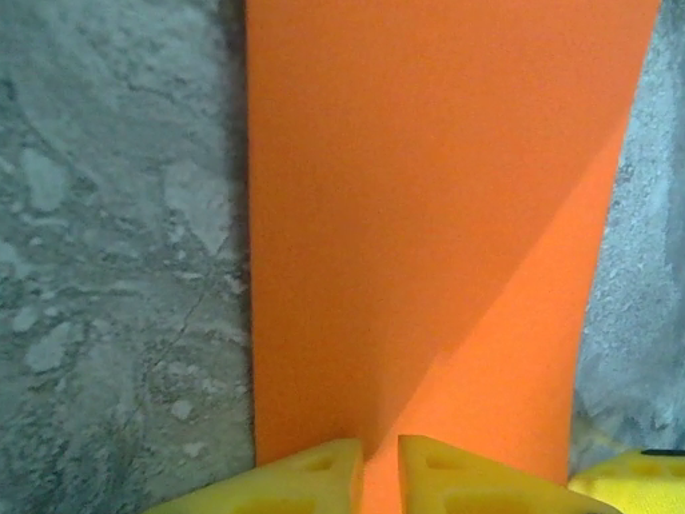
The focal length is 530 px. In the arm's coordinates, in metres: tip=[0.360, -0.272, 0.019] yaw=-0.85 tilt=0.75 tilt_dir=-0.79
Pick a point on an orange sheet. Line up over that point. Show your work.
Orange sheet: at (443, 90)
Going straight down, the gripper lands at: (369, 459)
Error right in the image ≈ 0.014 m
Error up in the image ≈ 0.063 m
Image right, in the arm's axes = (cos(yaw), sin(yaw)) = (cos(-0.85), sin(-0.85)) = (0.660, -0.751)
Image up, in the arm's axes = (-sin(yaw), cos(yaw)) = (0.751, 0.660)
Move = error right × image right + error up × image up = 0.014 × (0.660, -0.751) + 0.063 × (0.751, 0.660) = (0.057, 0.031) m
Target = tip + move = (0.360, -0.272) + (0.057, 0.031) = (0.417, -0.241) m
Distance to move = √(0.057² + 0.031²) = 0.065 m
Lined up to begin with (within 0.02 m)? 0.065 ≥ 0.02, so no
